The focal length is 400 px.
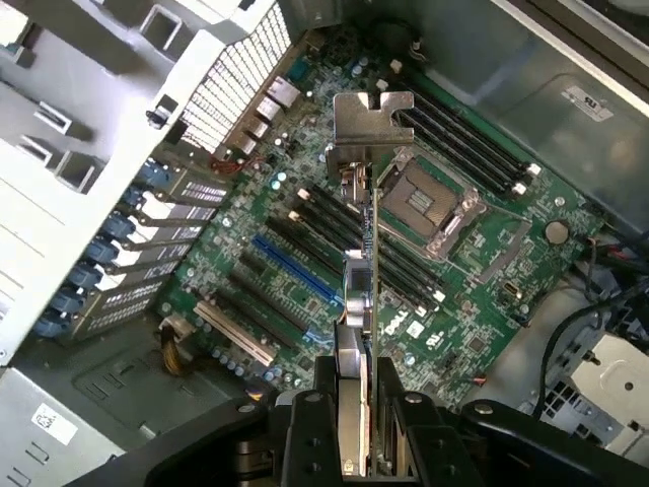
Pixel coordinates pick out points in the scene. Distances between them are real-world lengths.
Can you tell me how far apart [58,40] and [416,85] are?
0.34m

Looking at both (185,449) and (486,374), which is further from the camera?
(486,374)

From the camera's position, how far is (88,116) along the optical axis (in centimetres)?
38.6

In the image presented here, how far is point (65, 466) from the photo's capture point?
0.23 m

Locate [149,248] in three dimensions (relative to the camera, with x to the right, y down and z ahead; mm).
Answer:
(-127, 0, 290)

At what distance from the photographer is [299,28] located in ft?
1.00

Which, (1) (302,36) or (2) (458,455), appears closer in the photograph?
(2) (458,455)

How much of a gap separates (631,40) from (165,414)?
0.36m

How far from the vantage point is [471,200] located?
347 millimetres

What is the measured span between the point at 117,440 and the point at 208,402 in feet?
0.31

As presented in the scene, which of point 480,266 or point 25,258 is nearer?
point 480,266

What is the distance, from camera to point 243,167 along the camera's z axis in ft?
1.18

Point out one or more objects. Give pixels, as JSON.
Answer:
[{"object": "gpu", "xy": [367, 264]}]

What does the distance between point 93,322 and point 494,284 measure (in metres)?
0.33

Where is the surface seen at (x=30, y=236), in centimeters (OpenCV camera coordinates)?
(-29.9, -1.2, 40.3)

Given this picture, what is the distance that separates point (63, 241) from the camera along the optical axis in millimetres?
222

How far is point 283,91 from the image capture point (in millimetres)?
330

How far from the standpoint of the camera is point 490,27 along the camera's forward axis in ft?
0.78
